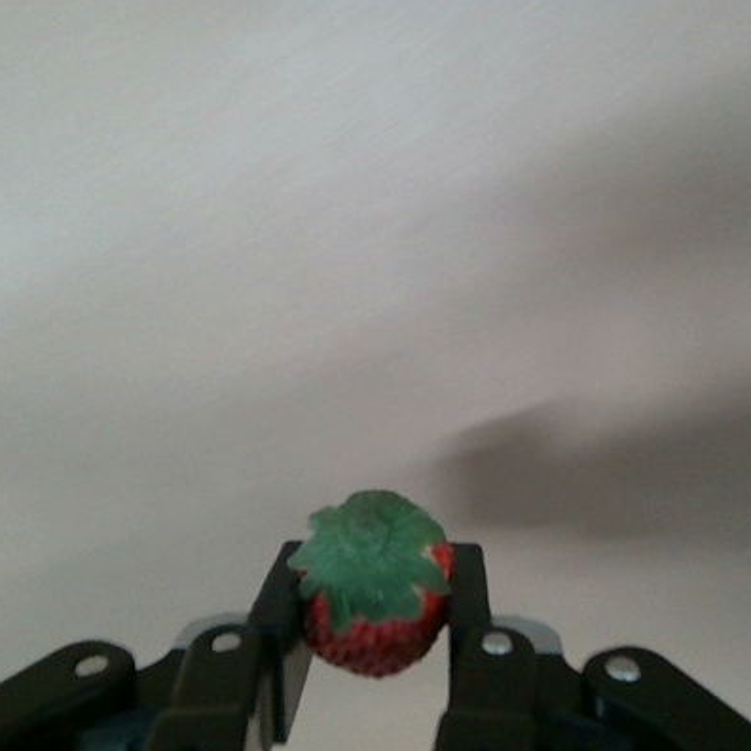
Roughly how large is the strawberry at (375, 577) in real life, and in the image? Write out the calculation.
True span ≈ 3.4 cm
Edge pixels: (356, 493), (397, 670)
Span in the image = √((397 − 356)² + (670 − 493)²) = 182 px
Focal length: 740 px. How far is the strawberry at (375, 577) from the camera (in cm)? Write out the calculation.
Distance = focal length × true span / span in the image = 740 × 3.4 / 182 = 13.8 cm
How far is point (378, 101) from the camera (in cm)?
17.6
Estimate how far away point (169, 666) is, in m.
0.119
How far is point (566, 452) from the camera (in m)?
0.188
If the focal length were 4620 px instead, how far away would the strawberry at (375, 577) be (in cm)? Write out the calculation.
Distance = focal length × true span / span in the image = 4620 × 3.4 / 182 = 86.3 cm
